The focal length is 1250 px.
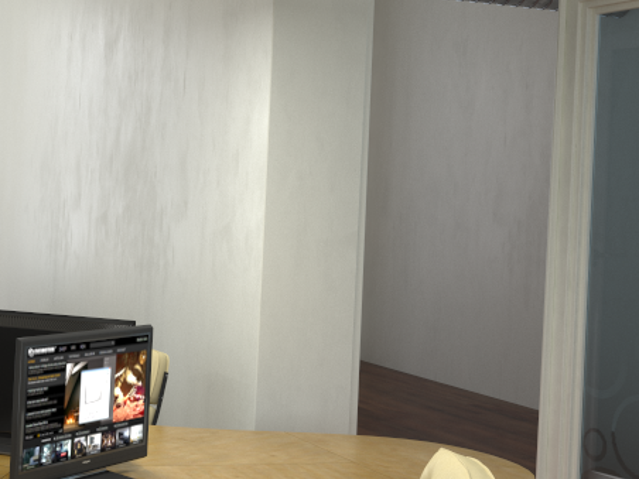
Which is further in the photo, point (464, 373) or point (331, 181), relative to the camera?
point (464, 373)

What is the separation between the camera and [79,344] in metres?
4.37

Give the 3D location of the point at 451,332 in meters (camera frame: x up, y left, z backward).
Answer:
(-0.92, -1.28, -13.16)

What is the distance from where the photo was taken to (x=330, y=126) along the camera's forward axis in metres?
6.53

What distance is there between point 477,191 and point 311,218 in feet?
21.4

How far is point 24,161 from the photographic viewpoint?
10.4 m

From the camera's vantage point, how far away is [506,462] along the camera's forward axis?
5.56 metres

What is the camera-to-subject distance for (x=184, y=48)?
7350 mm

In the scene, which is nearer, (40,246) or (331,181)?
(331,181)

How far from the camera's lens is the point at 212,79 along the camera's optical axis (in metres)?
6.98

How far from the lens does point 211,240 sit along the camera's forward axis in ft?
22.7

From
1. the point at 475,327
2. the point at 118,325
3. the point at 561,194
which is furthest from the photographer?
the point at 475,327

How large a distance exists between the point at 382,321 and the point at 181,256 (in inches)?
283

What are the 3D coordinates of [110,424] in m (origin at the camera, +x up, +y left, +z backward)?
(-0.68, 0.76, -4.57)

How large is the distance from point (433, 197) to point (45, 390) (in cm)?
956

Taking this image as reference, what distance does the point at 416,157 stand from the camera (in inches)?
543

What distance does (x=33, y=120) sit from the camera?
10176mm

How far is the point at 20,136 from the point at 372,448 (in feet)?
19.3

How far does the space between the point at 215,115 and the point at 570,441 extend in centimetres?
258

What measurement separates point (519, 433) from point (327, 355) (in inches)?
176

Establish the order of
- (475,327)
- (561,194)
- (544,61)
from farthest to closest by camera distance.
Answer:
(475,327), (544,61), (561,194)

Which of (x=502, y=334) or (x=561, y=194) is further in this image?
(x=502, y=334)

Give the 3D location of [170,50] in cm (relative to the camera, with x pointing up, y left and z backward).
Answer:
(115, 90, -754)
